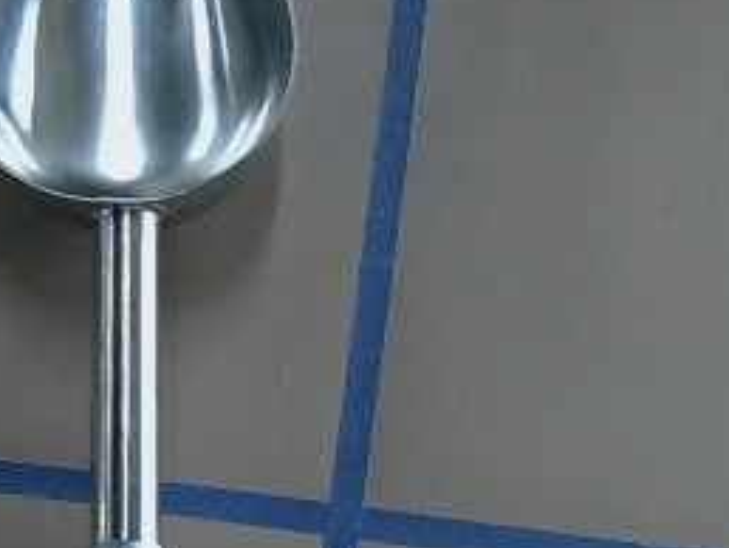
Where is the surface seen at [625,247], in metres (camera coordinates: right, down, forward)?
(0.078, -0.007, 0.414)

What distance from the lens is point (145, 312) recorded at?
34.6 centimetres

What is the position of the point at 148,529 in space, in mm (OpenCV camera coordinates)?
(-55, 65, 326)

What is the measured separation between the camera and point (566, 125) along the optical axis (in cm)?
42.0

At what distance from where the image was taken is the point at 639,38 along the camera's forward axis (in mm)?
428

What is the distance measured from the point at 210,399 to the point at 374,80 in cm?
11.1

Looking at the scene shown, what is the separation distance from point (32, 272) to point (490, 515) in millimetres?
156

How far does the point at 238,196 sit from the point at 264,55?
0.05 m

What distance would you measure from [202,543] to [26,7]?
0.17 m

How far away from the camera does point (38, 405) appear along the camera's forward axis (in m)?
0.38

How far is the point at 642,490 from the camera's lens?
1.310 feet

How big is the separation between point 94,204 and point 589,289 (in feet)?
0.51

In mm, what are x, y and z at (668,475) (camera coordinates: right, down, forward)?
(90, 61, 401)

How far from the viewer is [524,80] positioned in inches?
16.59

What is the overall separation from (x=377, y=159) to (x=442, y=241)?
0.03 m

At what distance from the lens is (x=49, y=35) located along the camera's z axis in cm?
38.1

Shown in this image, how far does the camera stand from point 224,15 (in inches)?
15.33

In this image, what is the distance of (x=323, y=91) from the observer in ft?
1.36
